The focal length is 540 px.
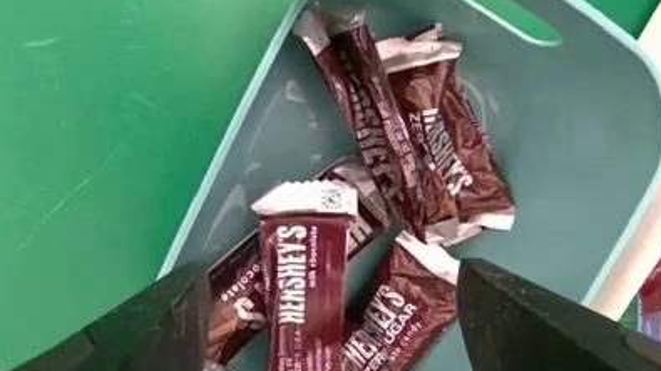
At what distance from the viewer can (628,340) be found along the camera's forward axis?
0.075 metres

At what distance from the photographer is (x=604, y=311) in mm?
155

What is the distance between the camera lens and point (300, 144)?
177mm

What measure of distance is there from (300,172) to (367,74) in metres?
0.042

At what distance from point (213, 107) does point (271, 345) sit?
75mm

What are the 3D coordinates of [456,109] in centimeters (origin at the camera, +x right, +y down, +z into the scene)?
(3.8, -2.3, 17.3)

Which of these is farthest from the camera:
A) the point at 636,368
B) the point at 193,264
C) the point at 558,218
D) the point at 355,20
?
the point at 558,218

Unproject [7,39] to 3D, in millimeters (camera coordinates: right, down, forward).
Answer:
(-92, -42, 148)

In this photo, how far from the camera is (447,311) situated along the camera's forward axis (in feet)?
0.592

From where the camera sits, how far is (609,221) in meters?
0.153

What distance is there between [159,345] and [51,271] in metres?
0.111

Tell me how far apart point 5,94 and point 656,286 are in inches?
8.85

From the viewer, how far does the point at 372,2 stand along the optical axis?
156 millimetres

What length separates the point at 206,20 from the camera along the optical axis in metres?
0.163

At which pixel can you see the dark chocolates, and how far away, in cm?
[307, 304], 16.1 cm

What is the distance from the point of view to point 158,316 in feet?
0.253

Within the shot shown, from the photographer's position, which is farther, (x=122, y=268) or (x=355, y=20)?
(x=122, y=268)

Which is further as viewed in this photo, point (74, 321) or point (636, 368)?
point (74, 321)
